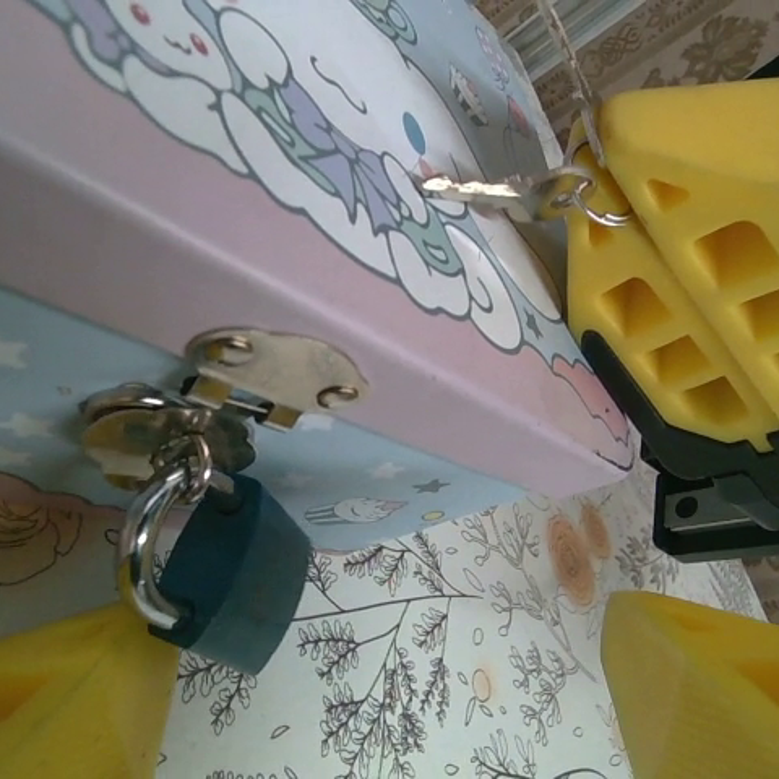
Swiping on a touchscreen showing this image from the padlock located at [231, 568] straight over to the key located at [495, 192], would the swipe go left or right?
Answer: Right.
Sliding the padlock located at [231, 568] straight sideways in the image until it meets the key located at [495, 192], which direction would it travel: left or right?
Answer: Right.
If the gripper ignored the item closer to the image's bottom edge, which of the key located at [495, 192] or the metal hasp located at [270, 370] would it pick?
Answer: The key.
